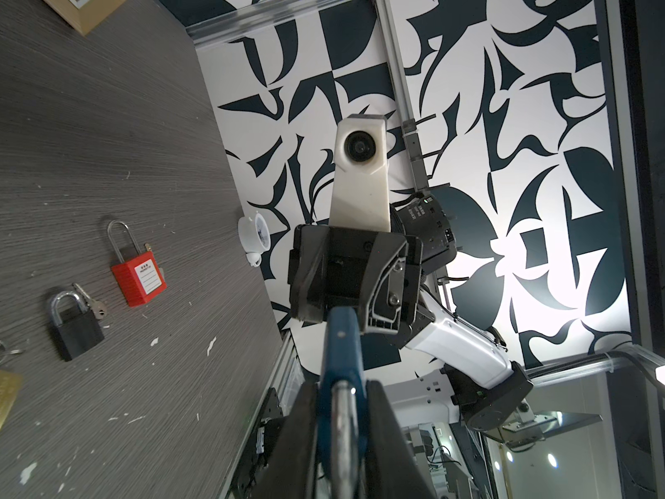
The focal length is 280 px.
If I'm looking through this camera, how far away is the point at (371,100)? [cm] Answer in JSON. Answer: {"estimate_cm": 68.0}
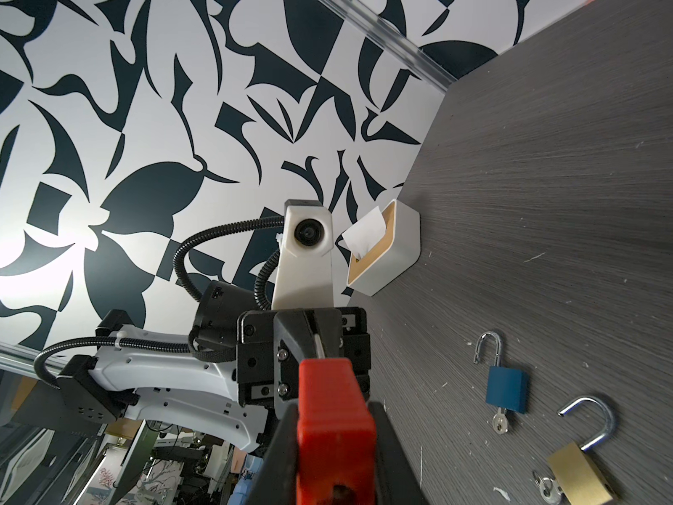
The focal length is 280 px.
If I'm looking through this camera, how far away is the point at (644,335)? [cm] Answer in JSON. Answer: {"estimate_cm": 20.7}
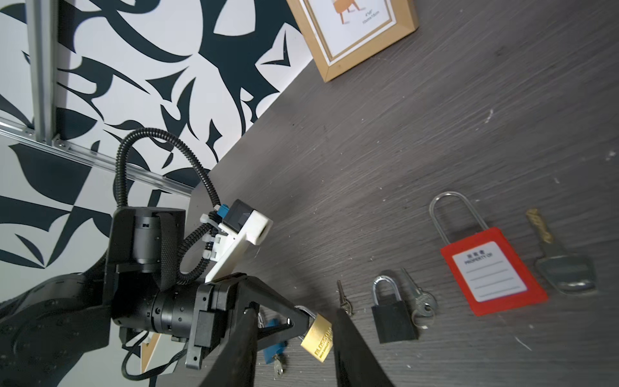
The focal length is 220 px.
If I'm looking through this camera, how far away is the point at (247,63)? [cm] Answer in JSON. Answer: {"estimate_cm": 49.2}
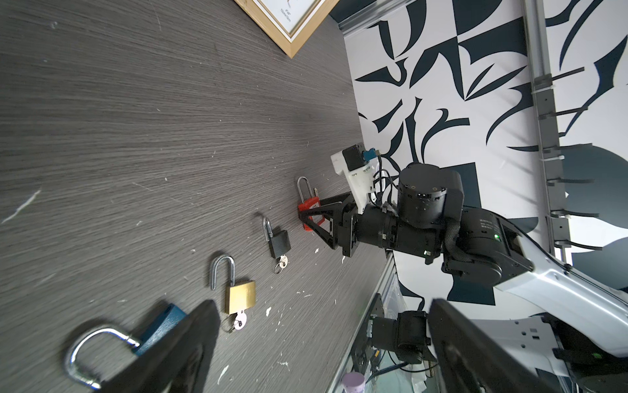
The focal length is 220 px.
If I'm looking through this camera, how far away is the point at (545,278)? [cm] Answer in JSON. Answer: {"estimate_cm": 25.7}
